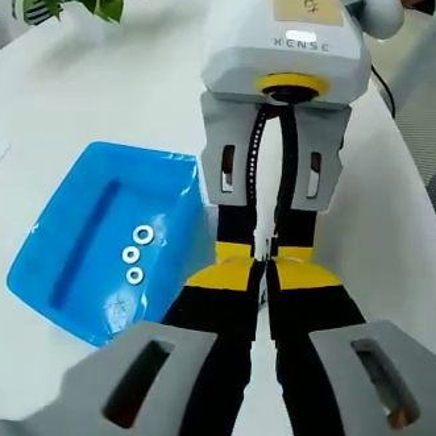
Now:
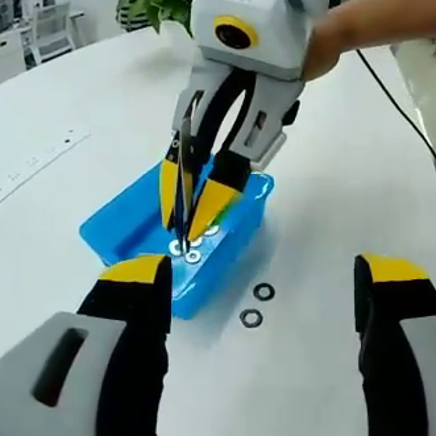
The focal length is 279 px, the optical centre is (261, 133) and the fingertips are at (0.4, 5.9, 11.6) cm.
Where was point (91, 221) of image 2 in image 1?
[16, 266]
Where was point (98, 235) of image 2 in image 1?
[25, 281]
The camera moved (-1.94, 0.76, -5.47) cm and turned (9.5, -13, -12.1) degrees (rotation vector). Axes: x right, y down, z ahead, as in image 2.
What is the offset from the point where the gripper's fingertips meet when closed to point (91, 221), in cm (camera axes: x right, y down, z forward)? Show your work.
Match in image 1: (16, 266)
Lens distortion: too large to triangulate
Depth ≈ 21.1 cm
Right of the camera ≈ -15.5 cm
Down from the camera ≈ 8.1 cm
From the fingertips = (right, down, depth) − fingertips = (-15.5, 8.1, 21.1) − (0.4, 5.9, 11.6) = (-15.9, 2.2, 9.5) cm
Between the fingers? no
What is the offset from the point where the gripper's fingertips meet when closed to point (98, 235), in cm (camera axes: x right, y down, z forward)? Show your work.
Match in image 1: (25, 281)
Lens distortion: too large to triangulate
Depth ≈ 21.7 cm
Right of the camera ≈ -15.4 cm
Down from the camera ≈ 9.6 cm
From the fingertips = (right, down, depth) − fingertips = (-15.4, 9.6, 21.7) − (0.4, 5.9, 11.6) = (-15.8, 3.7, 10.1) cm
Between the fingers? no
